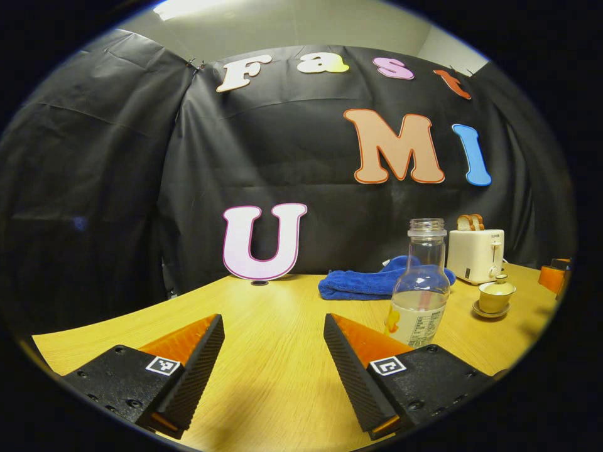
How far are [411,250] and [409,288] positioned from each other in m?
0.04

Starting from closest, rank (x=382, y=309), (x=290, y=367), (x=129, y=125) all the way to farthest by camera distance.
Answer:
(x=290, y=367) < (x=382, y=309) < (x=129, y=125)

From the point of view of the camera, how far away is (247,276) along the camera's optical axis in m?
0.64

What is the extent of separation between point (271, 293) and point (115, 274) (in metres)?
0.55

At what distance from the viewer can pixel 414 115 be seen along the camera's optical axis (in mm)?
577

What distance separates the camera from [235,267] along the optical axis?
656 mm

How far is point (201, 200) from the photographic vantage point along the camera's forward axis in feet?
2.27

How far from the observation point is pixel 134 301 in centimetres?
50.2

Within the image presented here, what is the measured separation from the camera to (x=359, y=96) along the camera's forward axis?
611 millimetres

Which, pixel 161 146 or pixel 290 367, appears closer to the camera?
pixel 290 367

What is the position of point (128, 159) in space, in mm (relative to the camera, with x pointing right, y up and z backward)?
(-601, 281, -480)

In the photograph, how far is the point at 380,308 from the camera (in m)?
0.38

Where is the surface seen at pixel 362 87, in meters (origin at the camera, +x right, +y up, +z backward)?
(0.270, 0.633, -0.608)

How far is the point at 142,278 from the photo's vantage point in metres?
0.56

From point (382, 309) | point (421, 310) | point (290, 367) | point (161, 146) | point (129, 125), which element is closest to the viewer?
point (421, 310)

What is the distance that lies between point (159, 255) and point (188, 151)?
1.639ft

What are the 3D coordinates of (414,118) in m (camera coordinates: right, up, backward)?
(0.450, 0.461, -0.577)

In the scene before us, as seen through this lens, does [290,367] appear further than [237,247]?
No

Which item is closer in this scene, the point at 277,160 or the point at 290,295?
the point at 290,295

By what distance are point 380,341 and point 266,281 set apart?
562 millimetres

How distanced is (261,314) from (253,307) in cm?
4.0

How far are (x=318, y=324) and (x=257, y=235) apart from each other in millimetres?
486

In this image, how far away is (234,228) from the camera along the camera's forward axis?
0.71 meters
